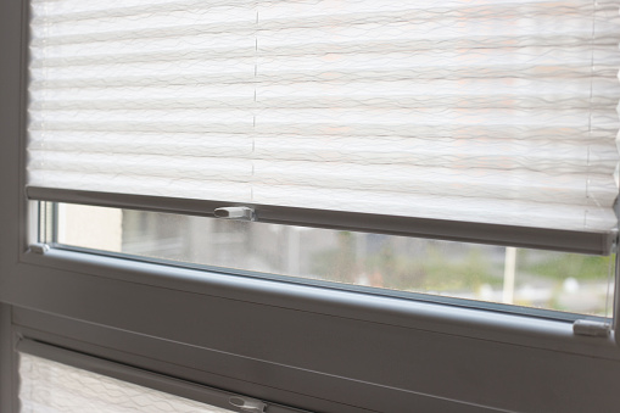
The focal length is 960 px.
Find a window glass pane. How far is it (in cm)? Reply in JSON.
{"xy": [353, 257], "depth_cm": 95.3}
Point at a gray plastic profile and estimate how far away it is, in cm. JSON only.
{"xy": [347, 221], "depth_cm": 90.6}
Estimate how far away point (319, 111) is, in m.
0.931
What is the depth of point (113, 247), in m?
1.136
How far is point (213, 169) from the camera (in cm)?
99.6
